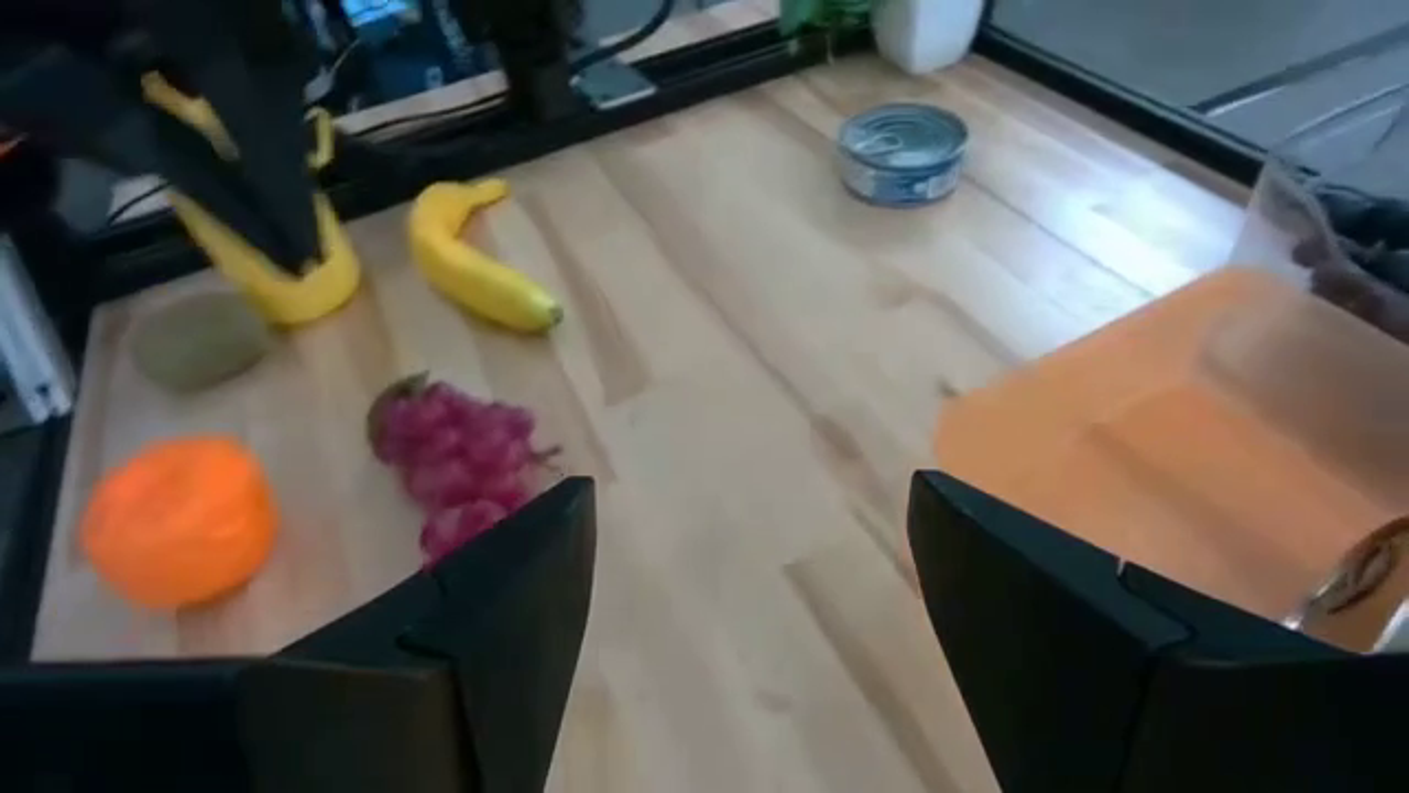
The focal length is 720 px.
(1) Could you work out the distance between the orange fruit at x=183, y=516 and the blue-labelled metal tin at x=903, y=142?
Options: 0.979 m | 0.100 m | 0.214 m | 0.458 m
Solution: 0.458 m
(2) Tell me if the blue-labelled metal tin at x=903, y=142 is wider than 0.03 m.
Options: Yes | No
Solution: Yes
